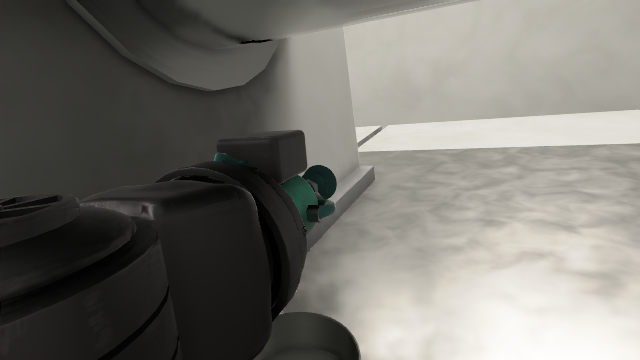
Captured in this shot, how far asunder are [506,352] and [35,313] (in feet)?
1.10

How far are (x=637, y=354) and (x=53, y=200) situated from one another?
0.38 metres

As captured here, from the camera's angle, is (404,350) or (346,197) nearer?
(404,350)

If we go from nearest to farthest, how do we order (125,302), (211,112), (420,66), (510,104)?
(125,302), (211,112), (510,104), (420,66)

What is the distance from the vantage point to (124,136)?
30.4 centimetres

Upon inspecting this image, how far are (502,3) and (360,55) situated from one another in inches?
36.60

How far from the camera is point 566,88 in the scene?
2.23 m

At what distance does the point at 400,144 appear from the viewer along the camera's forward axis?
4.210 ft

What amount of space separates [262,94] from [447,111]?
231.8cm

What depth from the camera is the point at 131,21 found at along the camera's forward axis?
0.978 feet

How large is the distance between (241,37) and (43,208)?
0.30 m

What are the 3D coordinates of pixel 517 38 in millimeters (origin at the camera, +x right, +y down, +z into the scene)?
(1182, -847, 2251)

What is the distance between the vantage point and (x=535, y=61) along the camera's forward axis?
2250 millimetres

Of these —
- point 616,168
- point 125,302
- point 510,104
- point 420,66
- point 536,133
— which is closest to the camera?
point 125,302

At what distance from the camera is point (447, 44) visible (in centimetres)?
242.5

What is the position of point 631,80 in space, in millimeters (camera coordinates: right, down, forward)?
(1729, -552, 2087)

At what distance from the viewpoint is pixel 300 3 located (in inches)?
10.89

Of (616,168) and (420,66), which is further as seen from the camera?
(420,66)

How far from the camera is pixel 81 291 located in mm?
61

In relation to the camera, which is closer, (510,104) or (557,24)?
(557,24)

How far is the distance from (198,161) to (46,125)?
0.14m

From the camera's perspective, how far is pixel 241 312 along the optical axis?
0.12 meters

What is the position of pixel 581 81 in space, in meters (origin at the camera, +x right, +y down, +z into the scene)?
(1.520, -0.572, 2.186)
